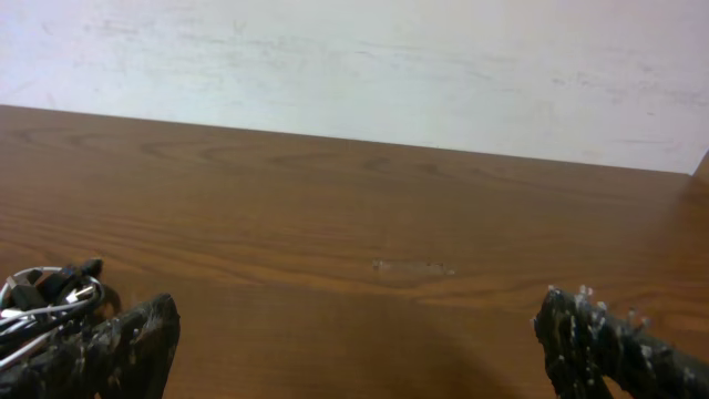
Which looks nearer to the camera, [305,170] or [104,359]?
[104,359]

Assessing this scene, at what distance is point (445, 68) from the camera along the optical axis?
0.552 m

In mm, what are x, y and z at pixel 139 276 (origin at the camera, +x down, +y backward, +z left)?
(70, -317, 189)

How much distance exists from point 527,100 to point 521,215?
0.718ft

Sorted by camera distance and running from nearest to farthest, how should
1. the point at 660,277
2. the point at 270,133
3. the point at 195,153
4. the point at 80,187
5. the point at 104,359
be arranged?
1. the point at 104,359
2. the point at 660,277
3. the point at 80,187
4. the point at 195,153
5. the point at 270,133

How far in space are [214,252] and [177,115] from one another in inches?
13.62

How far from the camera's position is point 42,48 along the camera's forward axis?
553mm

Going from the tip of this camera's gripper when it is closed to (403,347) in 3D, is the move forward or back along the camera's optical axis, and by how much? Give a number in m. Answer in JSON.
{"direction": "forward", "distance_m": 0.185}

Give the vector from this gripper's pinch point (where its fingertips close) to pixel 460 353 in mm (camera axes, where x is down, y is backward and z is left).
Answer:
(86, -184, -85)

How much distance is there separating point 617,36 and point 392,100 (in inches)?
13.14

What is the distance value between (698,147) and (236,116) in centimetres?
76.1

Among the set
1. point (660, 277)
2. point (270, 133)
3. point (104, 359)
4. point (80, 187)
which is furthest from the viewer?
point (270, 133)

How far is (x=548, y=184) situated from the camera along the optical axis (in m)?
0.537

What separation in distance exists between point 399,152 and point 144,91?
1.394 ft

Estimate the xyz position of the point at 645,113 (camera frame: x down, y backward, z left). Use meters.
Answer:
(-0.134, -0.565, -0.467)

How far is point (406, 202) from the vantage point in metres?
0.461

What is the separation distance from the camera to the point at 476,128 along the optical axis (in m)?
0.597

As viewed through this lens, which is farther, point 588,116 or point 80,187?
point 588,116

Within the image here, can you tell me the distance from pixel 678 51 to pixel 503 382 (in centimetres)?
56.7

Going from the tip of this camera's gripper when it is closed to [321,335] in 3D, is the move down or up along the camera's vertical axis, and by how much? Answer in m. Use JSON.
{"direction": "down", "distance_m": 0.073}

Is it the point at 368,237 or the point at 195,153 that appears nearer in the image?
the point at 368,237

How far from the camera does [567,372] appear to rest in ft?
0.274

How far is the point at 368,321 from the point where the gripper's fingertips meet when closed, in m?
0.214

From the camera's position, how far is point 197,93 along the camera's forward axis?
57.4cm

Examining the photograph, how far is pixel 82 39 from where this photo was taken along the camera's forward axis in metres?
0.541

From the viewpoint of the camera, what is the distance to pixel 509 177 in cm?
54.4

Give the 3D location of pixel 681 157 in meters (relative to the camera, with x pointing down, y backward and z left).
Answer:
(-0.067, -0.597, -0.554)
